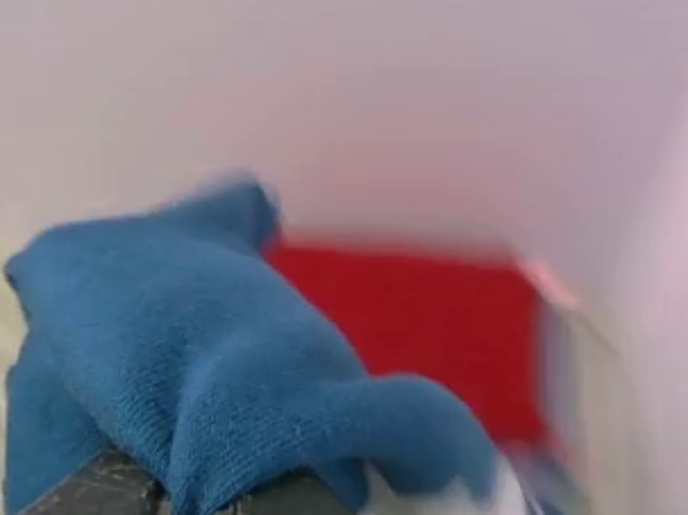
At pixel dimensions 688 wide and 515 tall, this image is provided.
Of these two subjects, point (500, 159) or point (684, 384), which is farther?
point (500, 159)

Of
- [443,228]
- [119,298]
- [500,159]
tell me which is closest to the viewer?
[119,298]

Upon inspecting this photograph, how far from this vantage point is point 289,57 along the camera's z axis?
0.693 m

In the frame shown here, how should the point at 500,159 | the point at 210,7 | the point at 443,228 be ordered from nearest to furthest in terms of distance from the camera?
the point at 210,7 → the point at 500,159 → the point at 443,228

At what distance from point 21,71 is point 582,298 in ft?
1.790

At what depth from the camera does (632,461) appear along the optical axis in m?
0.762

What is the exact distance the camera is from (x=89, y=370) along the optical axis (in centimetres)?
12.2

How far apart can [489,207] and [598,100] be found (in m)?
0.135

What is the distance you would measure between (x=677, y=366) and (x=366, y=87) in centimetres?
31.2

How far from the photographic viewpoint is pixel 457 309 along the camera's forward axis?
2.508ft

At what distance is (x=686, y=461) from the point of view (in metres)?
0.648

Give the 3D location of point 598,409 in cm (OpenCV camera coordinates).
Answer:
(22.1, 13.4, 81.2)

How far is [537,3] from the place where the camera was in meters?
0.641

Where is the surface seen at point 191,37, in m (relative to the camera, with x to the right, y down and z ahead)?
(-0.119, -0.171, 0.686)

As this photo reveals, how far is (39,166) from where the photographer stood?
80.4 cm

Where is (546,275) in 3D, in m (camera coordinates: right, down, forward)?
(0.183, 0.017, 0.844)

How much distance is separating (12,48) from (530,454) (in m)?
0.519

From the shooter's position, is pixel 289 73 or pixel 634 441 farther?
pixel 634 441

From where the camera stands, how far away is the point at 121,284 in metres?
0.138

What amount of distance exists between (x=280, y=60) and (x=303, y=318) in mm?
590

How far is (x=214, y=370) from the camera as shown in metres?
0.115

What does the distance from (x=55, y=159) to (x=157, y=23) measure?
0.191 meters

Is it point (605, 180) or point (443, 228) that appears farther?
point (443, 228)
